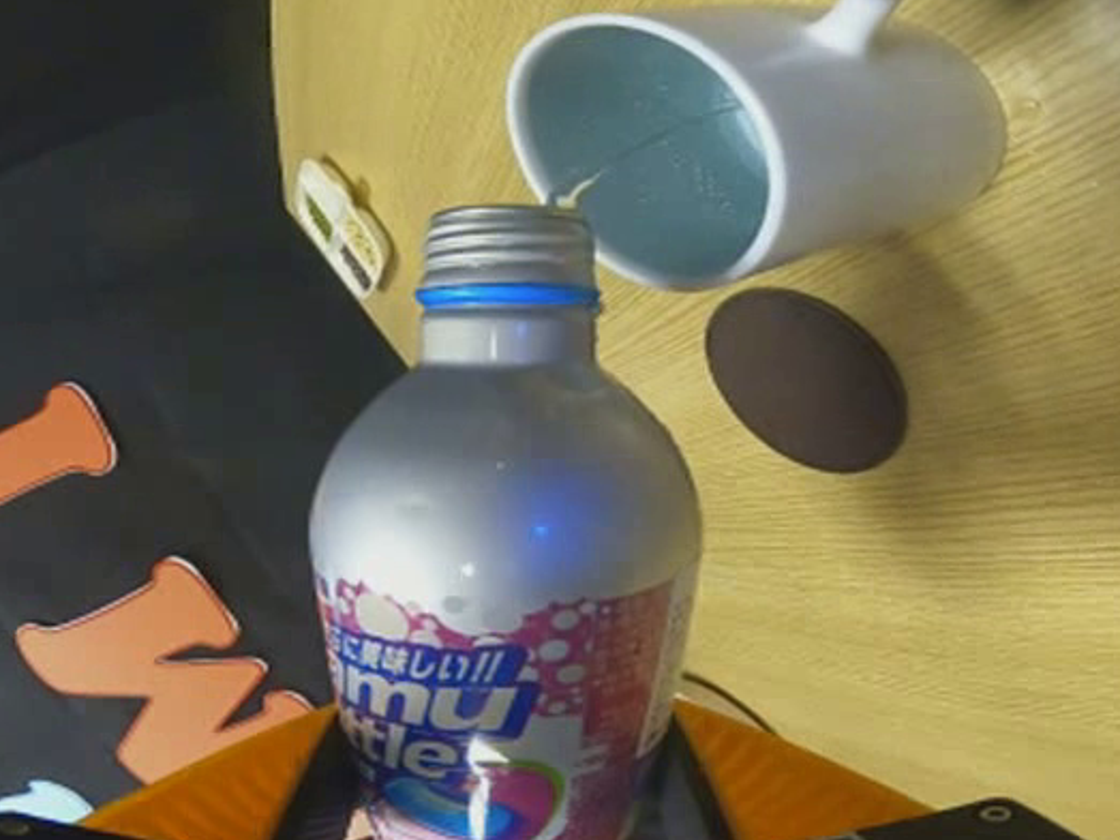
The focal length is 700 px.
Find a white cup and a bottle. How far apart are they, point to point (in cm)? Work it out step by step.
White cup: pixel (780, 133), depth ~ 9.3 cm
Bottle: pixel (506, 508), depth ~ 9.4 cm
Gap across the image ~ 8.1 cm
Depth gap = 9.4 - 9.3 = 0.1 cm
Straight-line distance = sqrt(gap across the image**2 + depth gap**2) = sqrt(8.1**2 + 0.1**2) = 8.1 cm
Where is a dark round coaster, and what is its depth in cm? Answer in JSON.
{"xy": [799, 369], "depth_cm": 22.3}
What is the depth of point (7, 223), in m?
0.59
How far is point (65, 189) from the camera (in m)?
0.60
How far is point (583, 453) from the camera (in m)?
0.10
